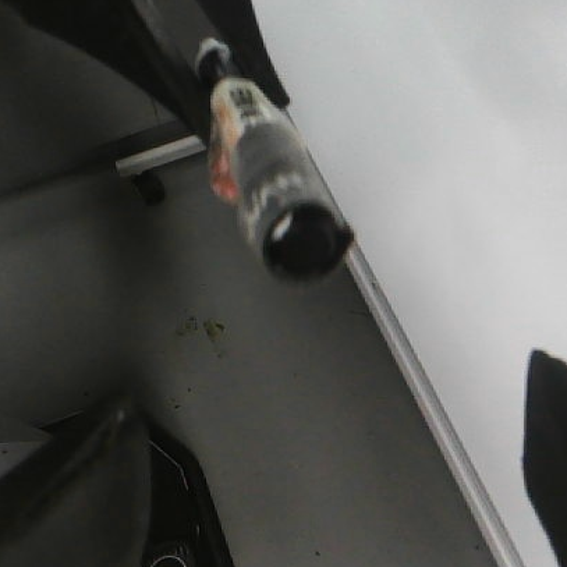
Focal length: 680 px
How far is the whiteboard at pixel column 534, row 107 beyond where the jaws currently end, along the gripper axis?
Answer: Estimated 28.7cm.
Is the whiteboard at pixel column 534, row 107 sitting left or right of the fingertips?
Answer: Easy: right.
